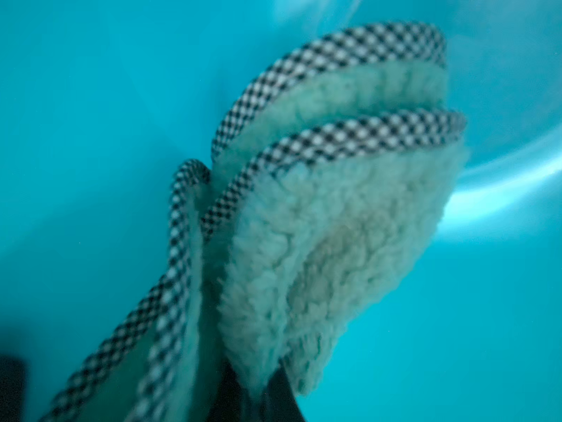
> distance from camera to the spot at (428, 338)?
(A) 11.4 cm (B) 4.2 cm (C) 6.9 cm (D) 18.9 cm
(A)
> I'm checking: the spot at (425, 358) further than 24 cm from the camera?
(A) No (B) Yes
(A)
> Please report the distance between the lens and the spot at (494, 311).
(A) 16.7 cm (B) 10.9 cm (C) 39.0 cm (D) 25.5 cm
(B)
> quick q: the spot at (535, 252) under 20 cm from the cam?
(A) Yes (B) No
(A)
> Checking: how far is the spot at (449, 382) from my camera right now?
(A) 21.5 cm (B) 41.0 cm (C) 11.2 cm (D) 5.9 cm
(C)
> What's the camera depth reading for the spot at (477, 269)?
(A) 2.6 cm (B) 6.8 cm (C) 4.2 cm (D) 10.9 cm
(D)
